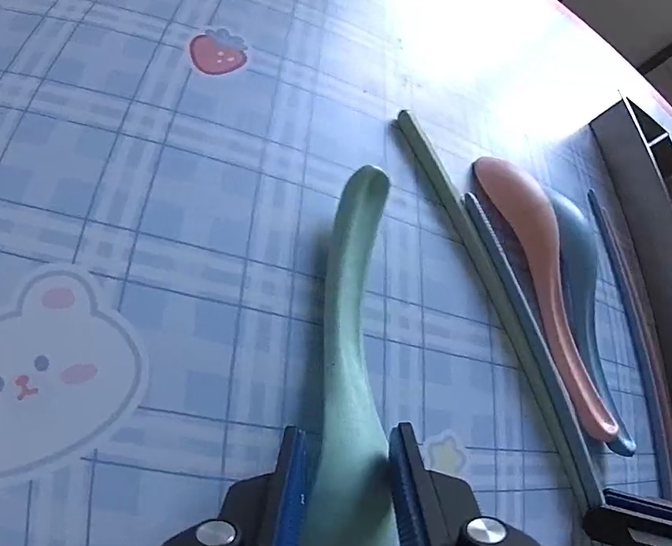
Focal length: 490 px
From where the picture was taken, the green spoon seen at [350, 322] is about 15 centimeters away.
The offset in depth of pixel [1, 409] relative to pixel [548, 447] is -8 centimeters.
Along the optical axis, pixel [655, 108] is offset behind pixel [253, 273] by 37 centimeters.
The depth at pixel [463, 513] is 8 centimeters.
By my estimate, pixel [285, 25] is 20 centimeters from the camera.
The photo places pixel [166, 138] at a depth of 15 centimeters.
